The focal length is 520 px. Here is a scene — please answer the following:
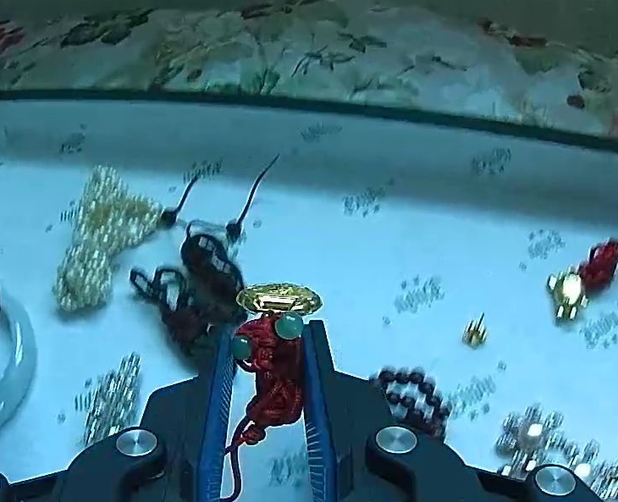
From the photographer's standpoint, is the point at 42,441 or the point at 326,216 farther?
the point at 326,216

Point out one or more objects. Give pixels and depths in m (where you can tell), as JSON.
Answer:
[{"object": "loose gold stud", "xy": [475, 331], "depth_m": 0.175}, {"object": "matching red-and-gold charm", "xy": [583, 278], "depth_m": 0.179}, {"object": "red knotted cord charm", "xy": [272, 386]}]

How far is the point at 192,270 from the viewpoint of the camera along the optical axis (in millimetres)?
186

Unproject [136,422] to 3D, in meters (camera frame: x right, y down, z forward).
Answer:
(-0.056, 0.058, 0.160)

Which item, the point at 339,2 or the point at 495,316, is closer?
the point at 495,316

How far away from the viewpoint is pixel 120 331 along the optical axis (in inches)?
7.15

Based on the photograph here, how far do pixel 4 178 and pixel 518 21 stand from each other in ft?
1.317

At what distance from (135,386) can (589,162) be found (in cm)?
19.4

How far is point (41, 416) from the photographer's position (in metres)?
0.161

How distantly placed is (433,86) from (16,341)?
0.232 meters

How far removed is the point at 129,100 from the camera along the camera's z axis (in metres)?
0.217

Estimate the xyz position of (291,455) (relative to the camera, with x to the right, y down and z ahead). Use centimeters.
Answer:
(-0.5, 6.4, 15.4)

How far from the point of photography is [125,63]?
321mm

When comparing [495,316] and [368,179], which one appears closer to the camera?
[495,316]

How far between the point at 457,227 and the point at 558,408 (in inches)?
3.25

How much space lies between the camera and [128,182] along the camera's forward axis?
22.7 centimetres

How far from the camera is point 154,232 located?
209 millimetres

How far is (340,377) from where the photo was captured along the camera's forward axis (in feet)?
0.320
